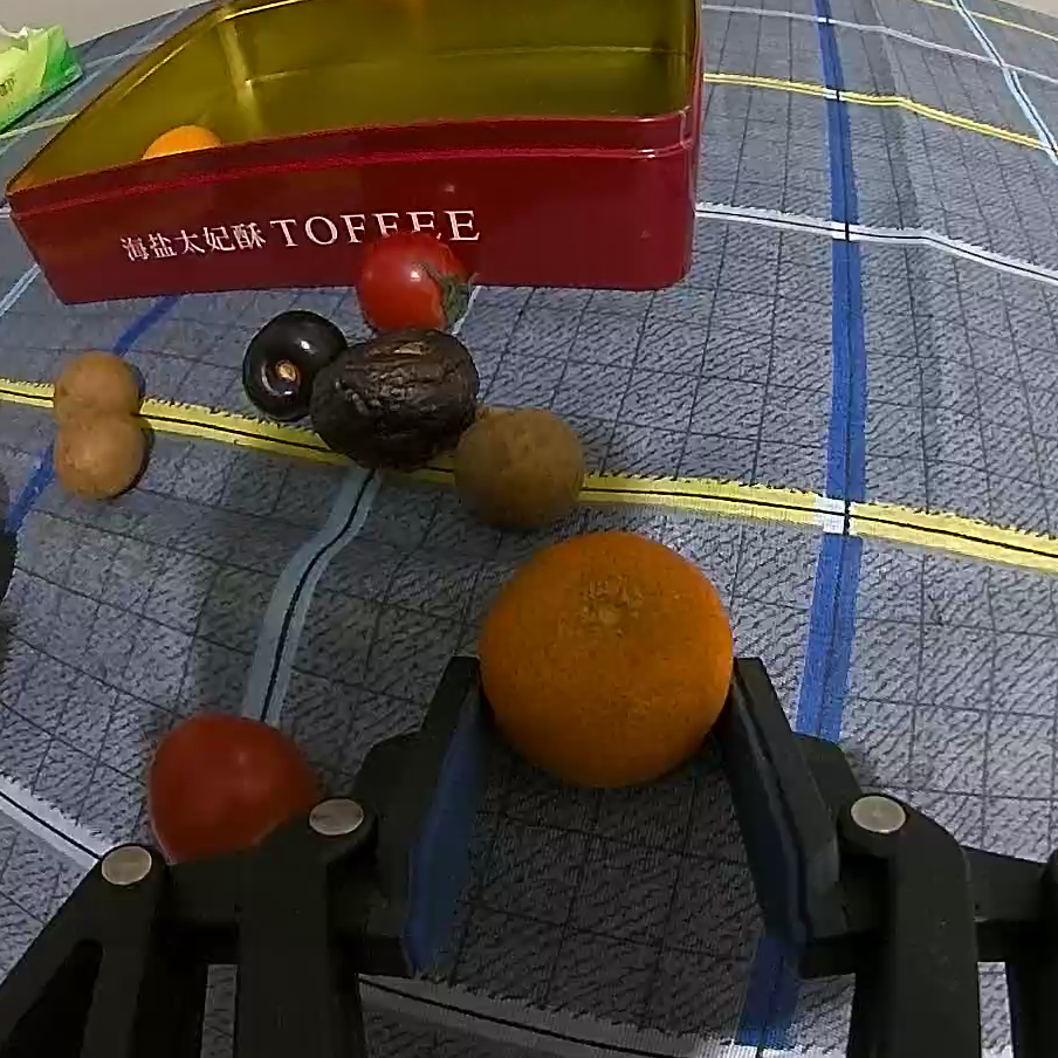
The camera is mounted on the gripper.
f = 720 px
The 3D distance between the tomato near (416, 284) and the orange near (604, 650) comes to 0.11 m.
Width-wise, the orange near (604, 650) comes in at 0.04 m.
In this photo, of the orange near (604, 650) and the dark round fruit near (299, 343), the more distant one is the dark round fruit.
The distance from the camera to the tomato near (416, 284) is 0.17 m.
